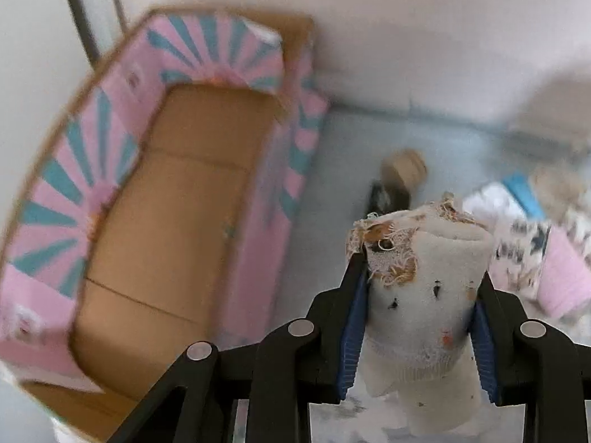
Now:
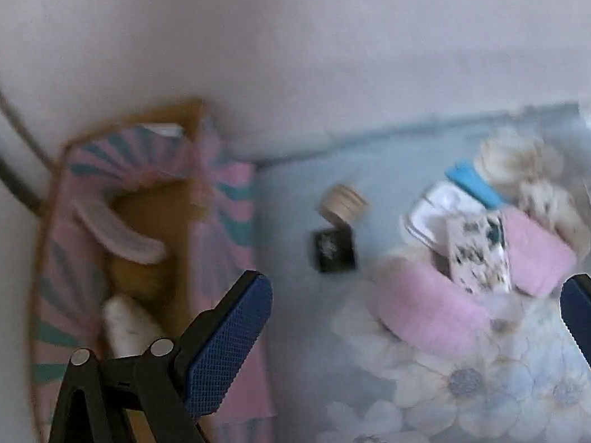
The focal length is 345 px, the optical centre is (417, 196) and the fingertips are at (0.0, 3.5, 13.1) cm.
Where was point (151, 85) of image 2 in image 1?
out of view
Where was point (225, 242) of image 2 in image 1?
[283, 163]
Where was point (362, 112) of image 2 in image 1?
[448, 93]
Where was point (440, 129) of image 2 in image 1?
[507, 138]
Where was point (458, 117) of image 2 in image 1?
[527, 133]
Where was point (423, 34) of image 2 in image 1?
[527, 42]
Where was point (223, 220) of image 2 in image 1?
[289, 141]
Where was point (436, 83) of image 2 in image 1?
[524, 95]
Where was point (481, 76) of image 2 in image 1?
[558, 103]
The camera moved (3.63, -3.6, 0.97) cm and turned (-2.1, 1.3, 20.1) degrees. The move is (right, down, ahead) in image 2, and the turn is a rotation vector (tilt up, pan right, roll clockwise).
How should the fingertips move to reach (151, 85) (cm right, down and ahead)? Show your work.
In image 1: out of view, so can't triangulate
Estimated depth ≈ 20.5 cm
Right of the camera ≈ -21.4 cm
Down from the camera ≈ -8.9 cm
From the fingertips = (right, down, depth) − fingertips = (-21.4, -8.9, 20.5) − (0.0, 3.5, 13.1) = (-21.4, -12.4, 7.4) cm
Is that point where the fingertips would close? no
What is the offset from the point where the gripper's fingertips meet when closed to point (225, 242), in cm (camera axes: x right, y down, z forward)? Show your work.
In image 1: (283, 163)
Lens distortion: too large to triangulate
Estimated depth ≈ 24.1 cm
Right of the camera ≈ -15.2 cm
Down from the camera ≈ 3.6 cm
From the fingertips = (right, down, depth) − fingertips = (-15.2, 3.6, 24.1) − (0.0, 3.5, 13.1) = (-15.2, 0.1, 11.0) cm
Is that point where the fingertips would close? no
